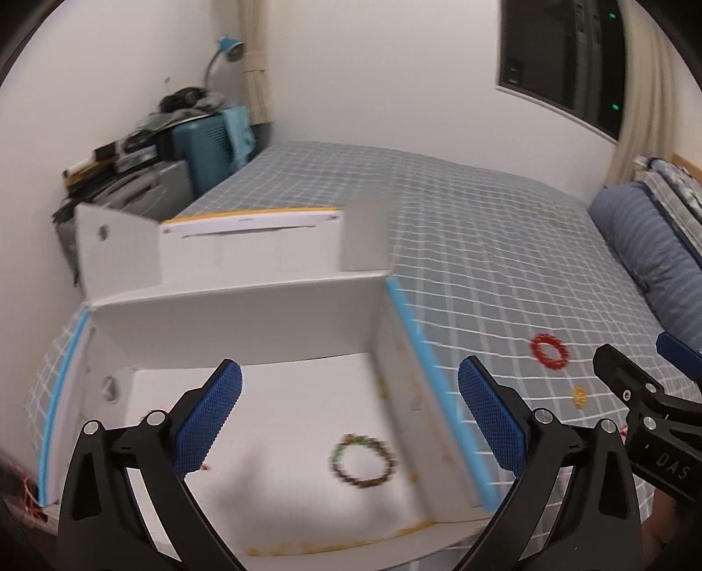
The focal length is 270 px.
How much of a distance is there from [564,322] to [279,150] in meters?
1.121

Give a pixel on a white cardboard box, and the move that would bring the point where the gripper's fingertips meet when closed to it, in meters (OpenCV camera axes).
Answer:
(237, 308), offset (-0.105, -0.016, 0.110)

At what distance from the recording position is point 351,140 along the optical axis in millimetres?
1038

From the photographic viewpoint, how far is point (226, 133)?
2.613 ft

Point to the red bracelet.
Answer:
(549, 350)

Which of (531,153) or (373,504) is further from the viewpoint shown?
(531,153)

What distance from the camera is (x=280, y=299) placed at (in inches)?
9.67

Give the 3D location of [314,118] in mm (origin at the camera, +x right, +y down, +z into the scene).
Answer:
(-147, -736, 999)

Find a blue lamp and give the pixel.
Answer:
(228,51)

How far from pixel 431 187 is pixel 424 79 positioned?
498mm

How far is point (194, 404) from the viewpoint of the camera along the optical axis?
0.242 feet

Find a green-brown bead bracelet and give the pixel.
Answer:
[363,461]

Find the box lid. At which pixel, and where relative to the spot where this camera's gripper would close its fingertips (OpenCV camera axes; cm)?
(246,246), offset (-17.5, -10.6, 30.6)

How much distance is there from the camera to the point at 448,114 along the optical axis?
2.879ft

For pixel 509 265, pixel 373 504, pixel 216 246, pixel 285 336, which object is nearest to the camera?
pixel 373 504

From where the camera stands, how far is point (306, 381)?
292 millimetres

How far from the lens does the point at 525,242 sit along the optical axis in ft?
2.050

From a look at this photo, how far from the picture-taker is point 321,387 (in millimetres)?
287

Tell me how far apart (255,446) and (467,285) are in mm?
417

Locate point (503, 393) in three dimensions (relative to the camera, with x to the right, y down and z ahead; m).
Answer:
(0.054, 0.036, 0.078)

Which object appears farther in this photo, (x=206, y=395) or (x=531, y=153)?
(x=531, y=153)

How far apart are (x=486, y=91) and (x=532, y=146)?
30.8 centimetres
